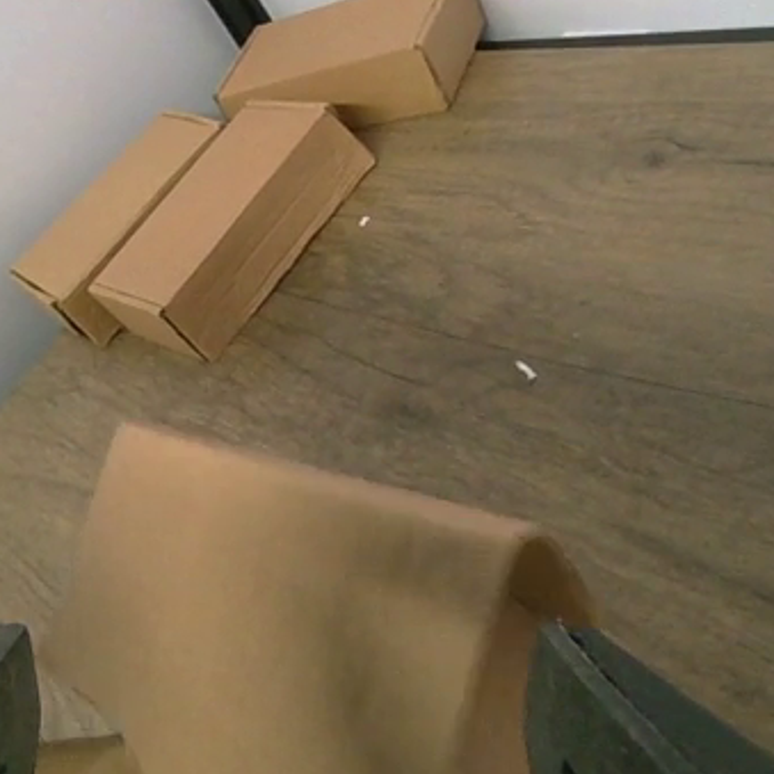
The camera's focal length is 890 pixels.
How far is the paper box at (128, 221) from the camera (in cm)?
65.8
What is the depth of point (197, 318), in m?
0.554
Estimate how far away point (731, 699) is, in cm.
29.9
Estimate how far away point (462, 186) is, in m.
0.546
